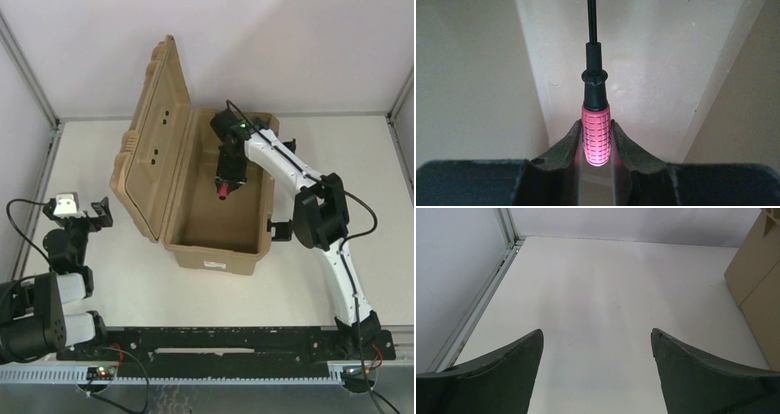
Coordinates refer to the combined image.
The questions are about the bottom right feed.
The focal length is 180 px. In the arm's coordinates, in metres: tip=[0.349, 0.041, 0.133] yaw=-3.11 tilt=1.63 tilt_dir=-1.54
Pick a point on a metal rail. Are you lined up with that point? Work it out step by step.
Metal rail: at (481, 304)
Where the gripper would land if lowered vertically: (594, 392)
Offset right in the picture ≈ -0.223 m
Offset up in the picture ≈ 0.166 m
Picture right, in the arm's axes = (cos(yaw), sin(yaw)) = (cos(-3.11), sin(-3.11)) = (-1.000, -0.032)
Picture up, in the arm's axes = (-sin(yaw), cos(yaw)) = (0.032, -1.000)
Move = offset right × picture right + offset up × picture up = -0.223 × (-1.000, -0.032) + 0.166 × (0.032, -1.000) = (0.228, -0.159) m
Target = tip + move = (0.349, 0.041) + (0.228, -0.159) = (0.577, -0.118) m
Length of the move = √(0.228² + (-0.159)²) = 0.278 m
Lined up (within 0.02 m)? 0.278 ≥ 0.02, so no
